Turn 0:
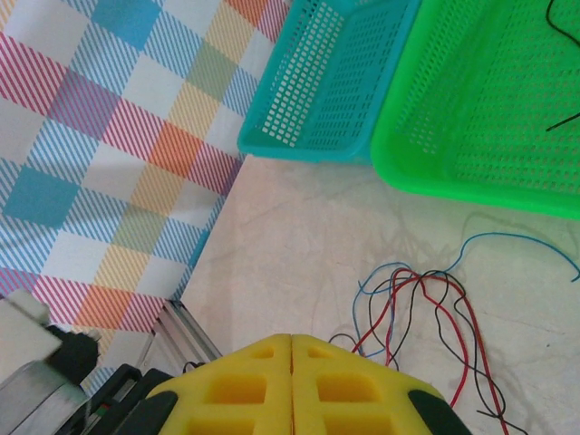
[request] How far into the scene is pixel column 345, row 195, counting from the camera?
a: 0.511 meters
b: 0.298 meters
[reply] a
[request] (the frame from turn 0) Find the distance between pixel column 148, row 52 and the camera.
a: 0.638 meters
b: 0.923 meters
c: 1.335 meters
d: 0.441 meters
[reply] a
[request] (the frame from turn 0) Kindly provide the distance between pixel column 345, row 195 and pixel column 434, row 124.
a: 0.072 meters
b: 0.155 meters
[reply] b
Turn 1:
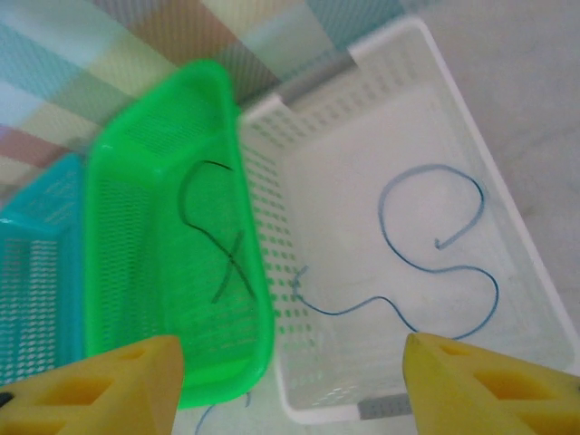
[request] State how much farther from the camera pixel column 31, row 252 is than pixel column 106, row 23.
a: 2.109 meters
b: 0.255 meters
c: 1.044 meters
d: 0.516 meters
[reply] b
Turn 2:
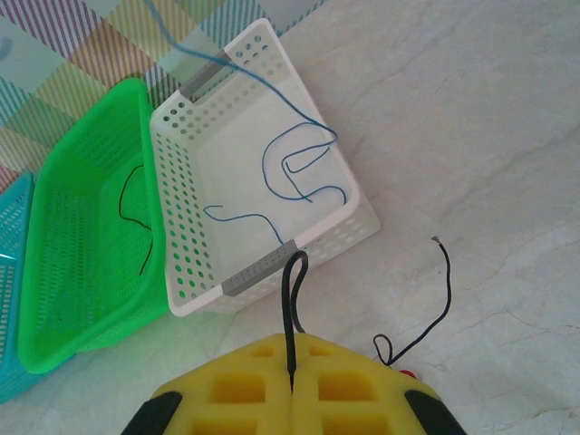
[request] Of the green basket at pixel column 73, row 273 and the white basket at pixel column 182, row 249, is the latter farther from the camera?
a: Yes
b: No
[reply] b
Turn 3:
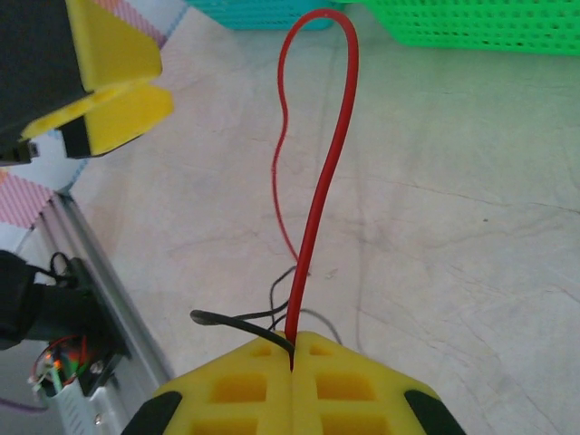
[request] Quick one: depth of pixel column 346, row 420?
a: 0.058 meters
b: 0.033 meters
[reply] a
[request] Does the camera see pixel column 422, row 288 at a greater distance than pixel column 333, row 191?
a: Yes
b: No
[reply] b
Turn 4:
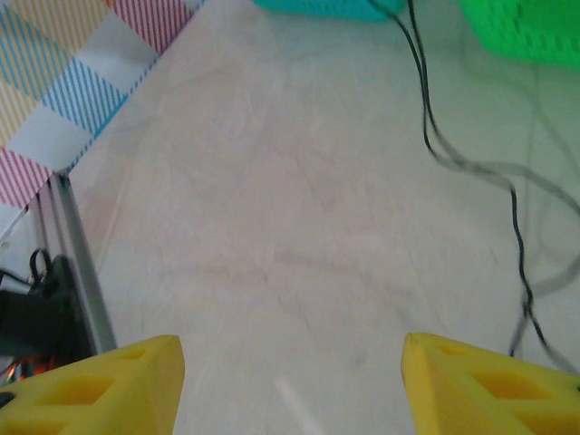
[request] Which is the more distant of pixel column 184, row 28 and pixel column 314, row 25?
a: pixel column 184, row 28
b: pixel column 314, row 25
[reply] a
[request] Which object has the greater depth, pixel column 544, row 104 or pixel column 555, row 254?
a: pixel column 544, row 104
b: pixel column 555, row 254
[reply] a
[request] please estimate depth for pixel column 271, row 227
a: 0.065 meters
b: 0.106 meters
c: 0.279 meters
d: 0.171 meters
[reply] c
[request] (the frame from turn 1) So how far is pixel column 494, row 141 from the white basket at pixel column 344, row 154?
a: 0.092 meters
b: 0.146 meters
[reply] b
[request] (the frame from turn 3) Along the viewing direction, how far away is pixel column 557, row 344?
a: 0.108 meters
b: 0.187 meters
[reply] b
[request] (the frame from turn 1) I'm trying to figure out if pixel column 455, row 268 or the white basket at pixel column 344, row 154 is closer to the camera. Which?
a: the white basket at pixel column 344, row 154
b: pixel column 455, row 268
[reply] b
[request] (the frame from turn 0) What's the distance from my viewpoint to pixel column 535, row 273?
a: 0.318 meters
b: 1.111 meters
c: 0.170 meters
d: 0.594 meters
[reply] a
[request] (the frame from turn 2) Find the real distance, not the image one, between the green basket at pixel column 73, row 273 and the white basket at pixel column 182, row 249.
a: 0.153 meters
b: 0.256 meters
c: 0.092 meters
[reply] b
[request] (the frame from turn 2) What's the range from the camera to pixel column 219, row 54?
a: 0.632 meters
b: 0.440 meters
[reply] b
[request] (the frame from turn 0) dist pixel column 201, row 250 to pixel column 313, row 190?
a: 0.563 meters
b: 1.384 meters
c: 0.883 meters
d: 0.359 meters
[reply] d
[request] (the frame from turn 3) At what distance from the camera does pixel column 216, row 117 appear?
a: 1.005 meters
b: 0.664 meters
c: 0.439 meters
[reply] c
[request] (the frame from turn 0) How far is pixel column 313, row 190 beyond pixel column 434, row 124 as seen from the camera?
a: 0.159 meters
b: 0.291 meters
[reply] a
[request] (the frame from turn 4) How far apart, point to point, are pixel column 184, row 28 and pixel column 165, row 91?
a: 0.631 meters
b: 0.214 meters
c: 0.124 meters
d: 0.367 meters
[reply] c
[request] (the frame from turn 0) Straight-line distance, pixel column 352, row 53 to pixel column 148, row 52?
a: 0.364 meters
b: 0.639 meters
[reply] a
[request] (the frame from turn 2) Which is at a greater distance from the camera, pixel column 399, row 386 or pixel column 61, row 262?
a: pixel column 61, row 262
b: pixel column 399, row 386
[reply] a
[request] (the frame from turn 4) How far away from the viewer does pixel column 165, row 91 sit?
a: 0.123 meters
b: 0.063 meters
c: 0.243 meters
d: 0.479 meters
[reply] d
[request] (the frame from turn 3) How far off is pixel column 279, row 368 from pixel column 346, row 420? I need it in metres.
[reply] 0.018 meters
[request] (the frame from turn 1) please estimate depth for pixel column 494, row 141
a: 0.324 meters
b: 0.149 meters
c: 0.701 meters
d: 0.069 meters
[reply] a
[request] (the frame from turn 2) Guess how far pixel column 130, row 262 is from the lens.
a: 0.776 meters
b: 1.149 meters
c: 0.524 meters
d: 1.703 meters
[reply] c
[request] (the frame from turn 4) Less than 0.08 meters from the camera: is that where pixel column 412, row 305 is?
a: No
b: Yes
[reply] a
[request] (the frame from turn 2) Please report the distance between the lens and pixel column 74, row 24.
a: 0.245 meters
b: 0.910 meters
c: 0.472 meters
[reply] c
